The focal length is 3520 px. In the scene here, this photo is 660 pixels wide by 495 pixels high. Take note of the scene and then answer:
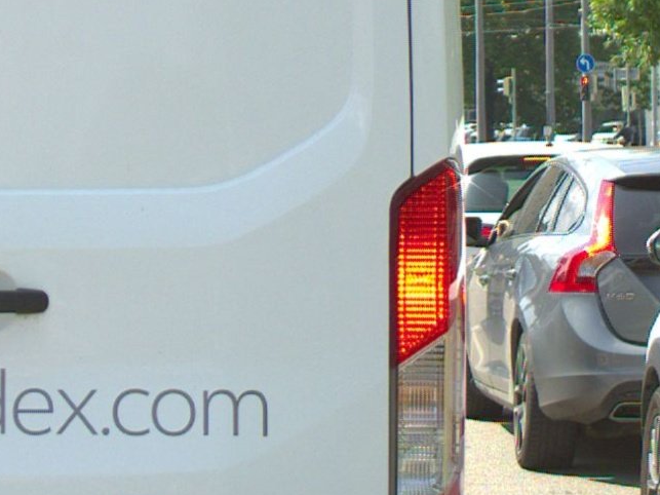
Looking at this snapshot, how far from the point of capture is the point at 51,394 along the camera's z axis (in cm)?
517

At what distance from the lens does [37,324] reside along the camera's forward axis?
5208 mm

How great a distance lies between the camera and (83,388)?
16.8 ft

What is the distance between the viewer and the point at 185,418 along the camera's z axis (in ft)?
17.0

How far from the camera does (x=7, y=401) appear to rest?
5.11 m

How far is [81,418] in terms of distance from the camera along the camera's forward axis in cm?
515

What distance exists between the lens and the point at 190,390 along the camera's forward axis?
5.14 meters
